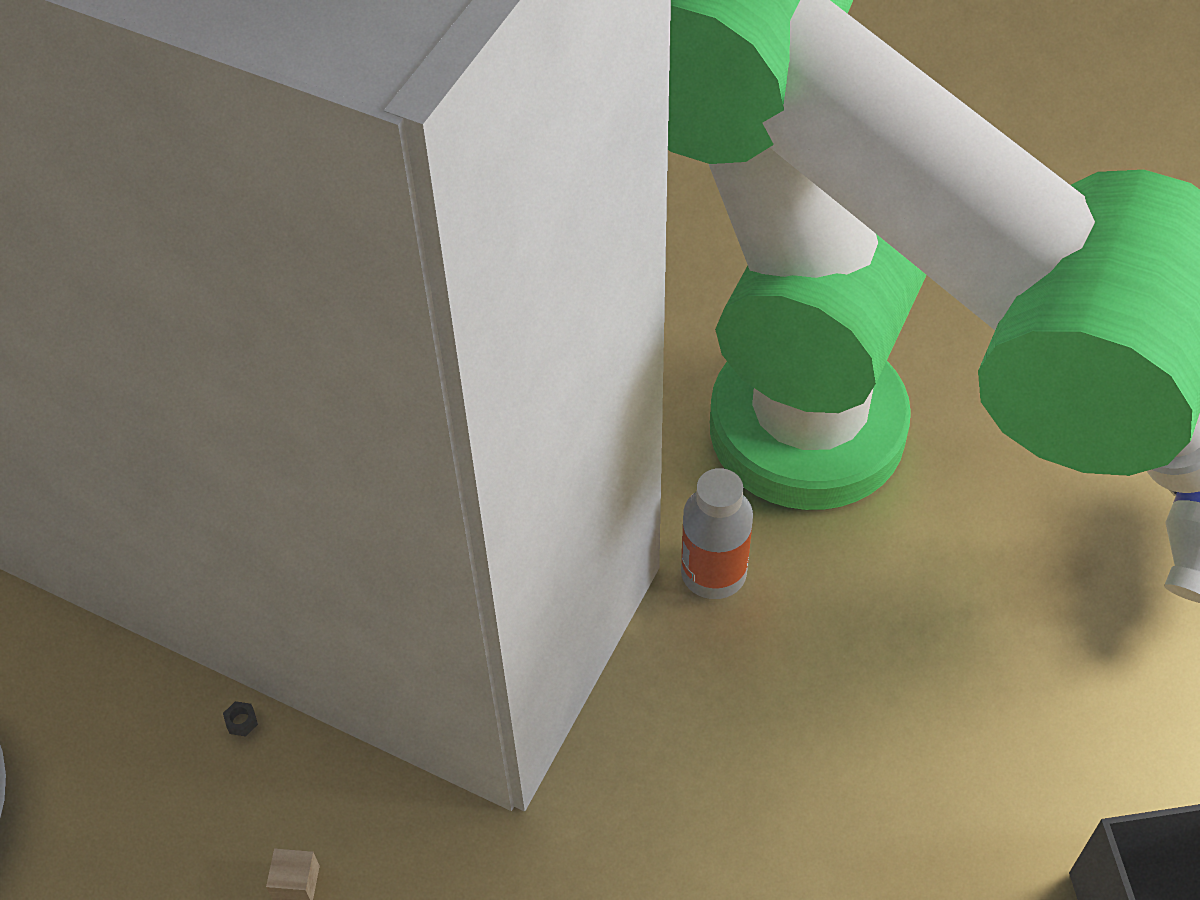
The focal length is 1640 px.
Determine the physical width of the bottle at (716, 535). 4 centimeters
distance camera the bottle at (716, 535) 107 centimeters
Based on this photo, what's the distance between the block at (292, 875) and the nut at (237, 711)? 13 centimeters
